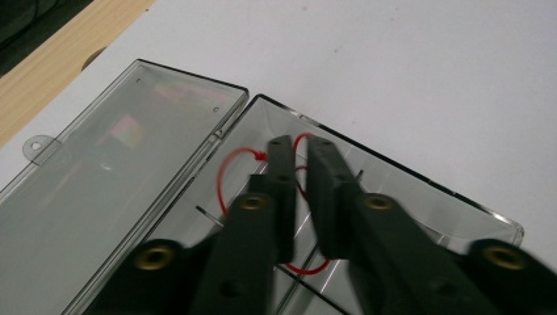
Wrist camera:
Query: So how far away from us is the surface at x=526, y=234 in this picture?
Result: 14.0 centimeters
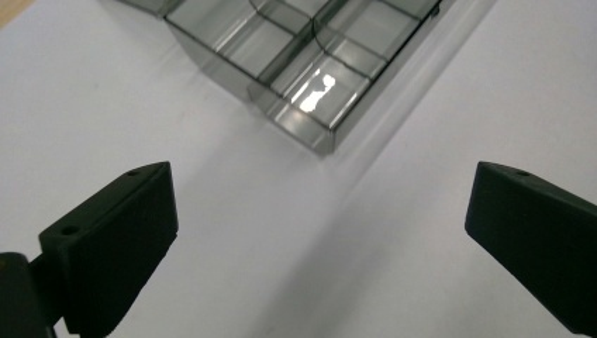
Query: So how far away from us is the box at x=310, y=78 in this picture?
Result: 20.2 centimeters
